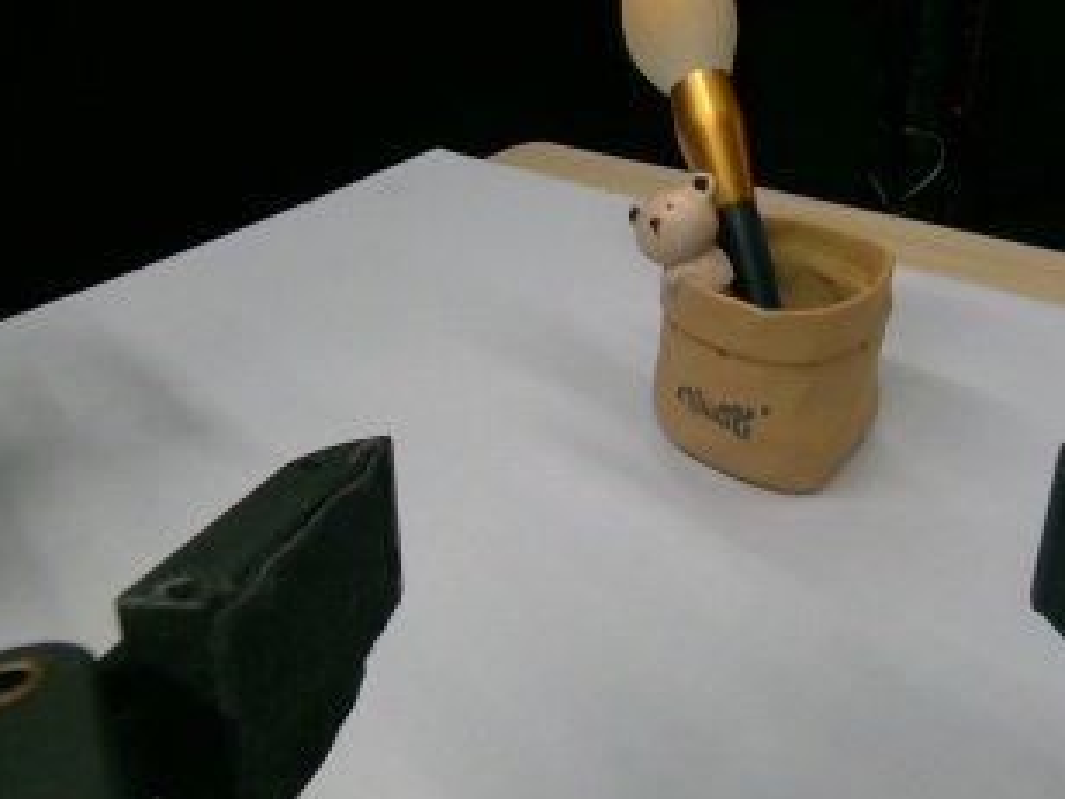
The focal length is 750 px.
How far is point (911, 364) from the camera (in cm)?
32.7
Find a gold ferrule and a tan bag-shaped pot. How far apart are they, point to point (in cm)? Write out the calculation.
Gold ferrule: pixel (700, 95), depth ≈ 26.2 cm
Tan bag-shaped pot: pixel (762, 371), depth ≈ 24.3 cm
Offset across the image ≈ 9.9 cm
Depth offset = 26.2 - 24.3 = 1.9 cm
Distance = √(offset across the image² + depth offset²) = √(9.9² + 1.9²) = 10.1 cm
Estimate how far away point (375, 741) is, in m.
0.214
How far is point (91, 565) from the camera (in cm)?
28.6
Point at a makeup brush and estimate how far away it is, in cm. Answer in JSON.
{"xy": [686, 43], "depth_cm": 25.9}
